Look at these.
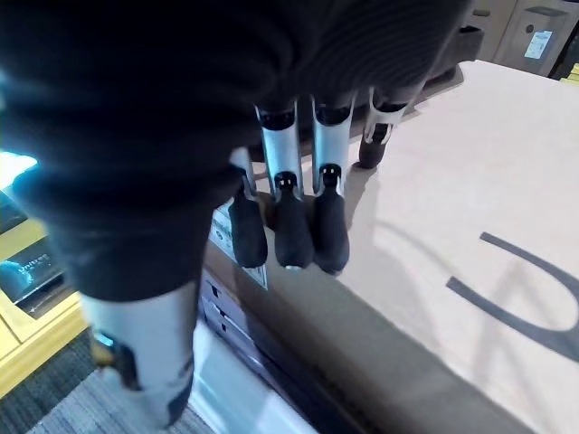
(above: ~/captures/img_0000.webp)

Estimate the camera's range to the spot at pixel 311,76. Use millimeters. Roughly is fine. 71
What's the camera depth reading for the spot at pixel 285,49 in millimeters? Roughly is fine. 60
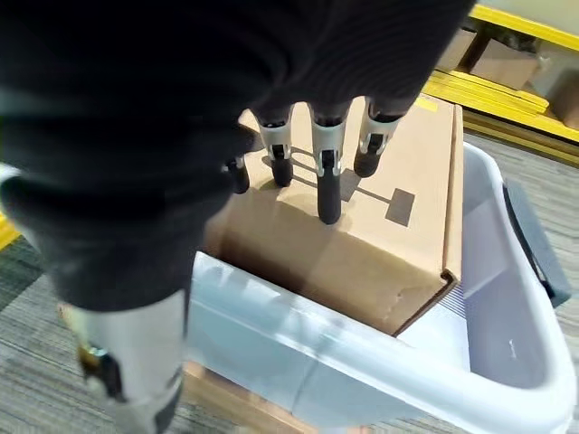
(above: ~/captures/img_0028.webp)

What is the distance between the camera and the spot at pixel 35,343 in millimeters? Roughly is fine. 521
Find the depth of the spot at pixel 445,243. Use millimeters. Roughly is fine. 179
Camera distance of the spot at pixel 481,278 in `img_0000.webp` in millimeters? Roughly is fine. 115
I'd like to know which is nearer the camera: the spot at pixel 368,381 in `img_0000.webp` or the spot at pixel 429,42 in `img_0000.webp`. spot at pixel 429,42 in `img_0000.webp`
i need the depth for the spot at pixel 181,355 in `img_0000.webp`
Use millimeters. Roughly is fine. 73
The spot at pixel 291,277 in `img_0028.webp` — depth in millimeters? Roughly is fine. 201
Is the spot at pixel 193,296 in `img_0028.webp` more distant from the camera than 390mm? no
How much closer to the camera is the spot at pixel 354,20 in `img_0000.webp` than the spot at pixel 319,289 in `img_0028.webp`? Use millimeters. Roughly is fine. 135
